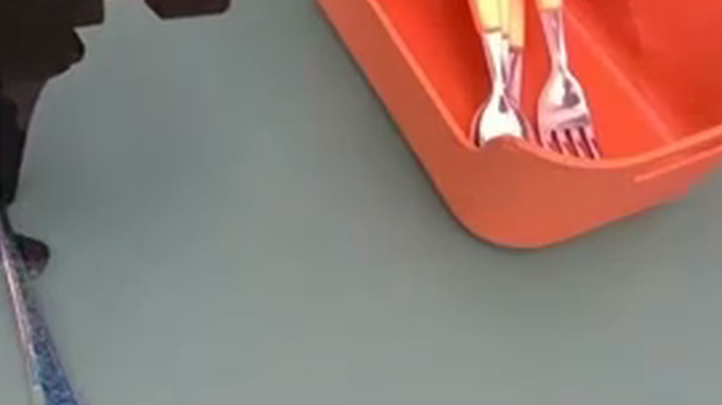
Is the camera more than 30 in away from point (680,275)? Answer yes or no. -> no
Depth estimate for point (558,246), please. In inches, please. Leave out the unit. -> 14.8
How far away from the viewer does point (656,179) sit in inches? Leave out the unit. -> 13.3
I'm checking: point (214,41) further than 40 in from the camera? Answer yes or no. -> no
